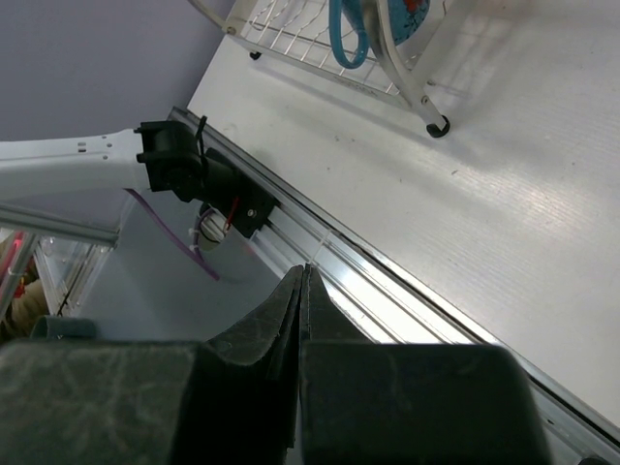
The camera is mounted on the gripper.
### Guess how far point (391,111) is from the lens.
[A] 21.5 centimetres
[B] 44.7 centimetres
[B] 44.7 centimetres

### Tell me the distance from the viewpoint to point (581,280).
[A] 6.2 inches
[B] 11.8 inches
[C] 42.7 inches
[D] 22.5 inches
[B] 11.8 inches

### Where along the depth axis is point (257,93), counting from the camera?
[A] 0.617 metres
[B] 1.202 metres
[A] 0.617 metres

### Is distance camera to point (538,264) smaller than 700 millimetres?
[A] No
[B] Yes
[B] Yes

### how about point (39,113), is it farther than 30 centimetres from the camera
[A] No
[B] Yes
[B] Yes

